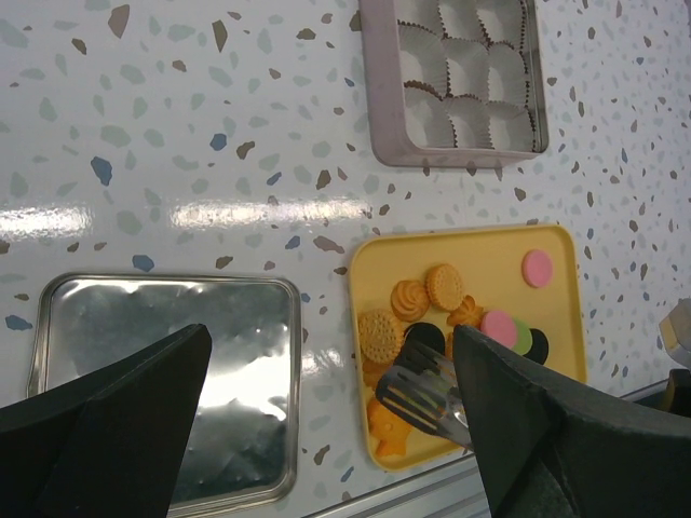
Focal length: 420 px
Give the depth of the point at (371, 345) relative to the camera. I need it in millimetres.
Its depth is about 389 millimetres.
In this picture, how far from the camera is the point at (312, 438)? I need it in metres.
Roughly 0.369 metres.
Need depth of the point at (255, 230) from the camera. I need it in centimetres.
The camera is 35.4 centimetres from the point at (255, 230).
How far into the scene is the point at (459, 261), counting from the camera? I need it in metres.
Around 0.446 metres.
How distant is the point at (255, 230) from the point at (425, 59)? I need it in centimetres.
That's roughly 24.0 centimetres.
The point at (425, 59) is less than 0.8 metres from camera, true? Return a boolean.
True
